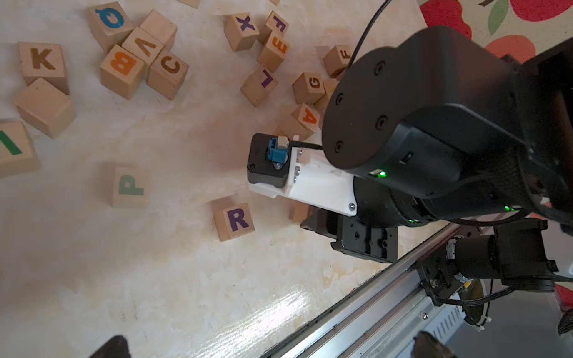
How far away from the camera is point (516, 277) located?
397mm

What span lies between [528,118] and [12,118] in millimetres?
354

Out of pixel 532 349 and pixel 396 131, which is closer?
pixel 396 131

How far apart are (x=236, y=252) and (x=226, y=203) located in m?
0.051

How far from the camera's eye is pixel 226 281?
11.25 inches

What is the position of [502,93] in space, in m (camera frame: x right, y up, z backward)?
(0.089, 0.033, -0.125)

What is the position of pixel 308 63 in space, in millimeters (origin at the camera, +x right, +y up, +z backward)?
(32, 163, -434)

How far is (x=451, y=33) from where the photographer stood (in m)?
0.119

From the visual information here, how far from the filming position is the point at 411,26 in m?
0.633

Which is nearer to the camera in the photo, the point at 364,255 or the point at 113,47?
the point at 364,255

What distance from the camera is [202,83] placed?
13.02 inches

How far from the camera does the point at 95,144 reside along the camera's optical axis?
254 mm

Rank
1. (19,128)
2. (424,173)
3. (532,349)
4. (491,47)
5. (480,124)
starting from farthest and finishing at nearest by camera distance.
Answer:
1. (491,47)
2. (532,349)
3. (19,128)
4. (424,173)
5. (480,124)

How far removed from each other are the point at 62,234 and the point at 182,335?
0.135 metres

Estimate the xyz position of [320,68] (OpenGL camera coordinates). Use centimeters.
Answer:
(5.1, 16.0, -44.6)

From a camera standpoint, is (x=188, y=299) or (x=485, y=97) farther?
(x=188, y=299)

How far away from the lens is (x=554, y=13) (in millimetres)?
577

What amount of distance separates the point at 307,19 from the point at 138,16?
260 mm

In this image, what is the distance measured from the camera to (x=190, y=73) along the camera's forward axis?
12.84 inches

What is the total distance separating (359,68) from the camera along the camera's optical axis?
14.8cm

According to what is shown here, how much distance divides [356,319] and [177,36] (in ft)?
1.304

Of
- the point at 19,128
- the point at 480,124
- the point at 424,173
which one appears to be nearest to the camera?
the point at 480,124

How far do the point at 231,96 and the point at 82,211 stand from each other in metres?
0.201
